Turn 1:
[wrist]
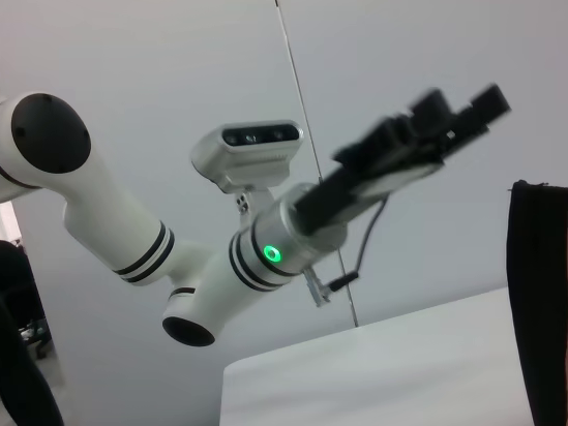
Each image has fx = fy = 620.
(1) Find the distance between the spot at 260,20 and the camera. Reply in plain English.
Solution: 80.5 centimeters.
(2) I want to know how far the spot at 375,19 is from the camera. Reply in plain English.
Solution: Roughly 82.1 centimeters from the viewpoint.
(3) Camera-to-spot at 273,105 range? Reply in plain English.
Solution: Maybe 81.7 centimeters.
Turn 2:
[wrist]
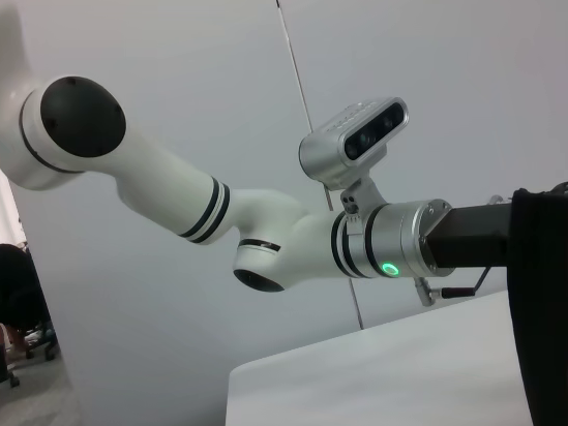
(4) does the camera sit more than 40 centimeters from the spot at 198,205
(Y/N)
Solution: Y
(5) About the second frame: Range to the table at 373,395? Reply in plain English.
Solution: Around 61.7 centimeters.
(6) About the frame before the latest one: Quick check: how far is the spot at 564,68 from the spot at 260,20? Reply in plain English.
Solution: ~41.7 centimeters
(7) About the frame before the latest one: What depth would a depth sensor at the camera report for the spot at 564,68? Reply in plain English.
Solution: It's about 85.5 centimeters away.
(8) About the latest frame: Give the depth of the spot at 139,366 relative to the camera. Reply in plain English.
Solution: 83.1 centimeters.
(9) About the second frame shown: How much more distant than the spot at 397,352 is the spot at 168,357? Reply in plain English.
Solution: Close to 11.3 centimeters.
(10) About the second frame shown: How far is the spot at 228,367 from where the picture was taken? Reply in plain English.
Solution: The depth is 84.2 centimeters.
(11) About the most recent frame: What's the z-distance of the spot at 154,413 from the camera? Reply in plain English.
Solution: 83.8 centimeters.
